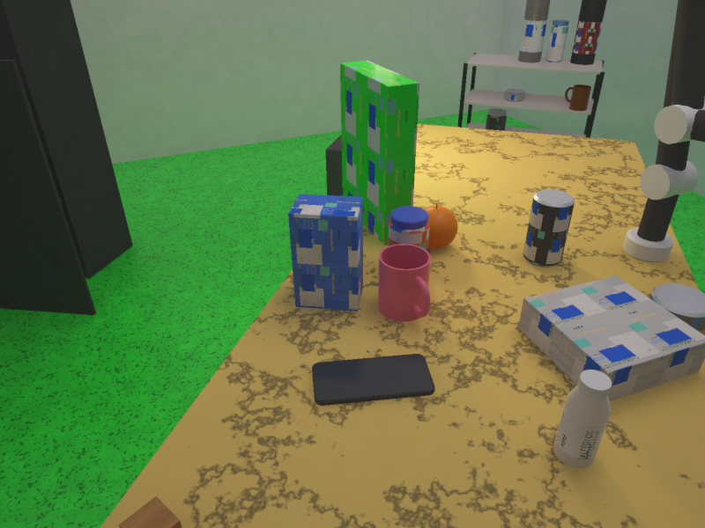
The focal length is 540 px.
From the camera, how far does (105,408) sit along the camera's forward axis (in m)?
1.633

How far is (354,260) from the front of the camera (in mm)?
789

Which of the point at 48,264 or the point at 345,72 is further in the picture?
the point at 48,264

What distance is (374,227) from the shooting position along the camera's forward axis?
1039 millimetres

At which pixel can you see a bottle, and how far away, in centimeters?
(583,420), 55.3 centimeters

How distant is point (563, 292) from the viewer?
78.1 centimetres

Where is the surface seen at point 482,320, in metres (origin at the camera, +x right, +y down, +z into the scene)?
(0.197, 0.086, 0.814)

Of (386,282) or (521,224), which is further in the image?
(521,224)

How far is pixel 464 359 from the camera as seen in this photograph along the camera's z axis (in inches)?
29.16

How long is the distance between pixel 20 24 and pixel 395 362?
1.813 m

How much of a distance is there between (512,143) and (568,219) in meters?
0.664

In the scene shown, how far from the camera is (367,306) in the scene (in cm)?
84.8

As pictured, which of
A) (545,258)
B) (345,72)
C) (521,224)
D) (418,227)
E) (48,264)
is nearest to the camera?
(418,227)

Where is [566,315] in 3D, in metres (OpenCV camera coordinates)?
(0.291, 0.070, 0.734)

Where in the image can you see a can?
[548, 227]

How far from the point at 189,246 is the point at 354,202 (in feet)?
6.073

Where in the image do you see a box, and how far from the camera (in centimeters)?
(378, 140), 93.6 centimeters

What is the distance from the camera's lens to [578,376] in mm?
690

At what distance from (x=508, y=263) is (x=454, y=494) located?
490 mm

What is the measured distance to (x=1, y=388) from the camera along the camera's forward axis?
1.711 m
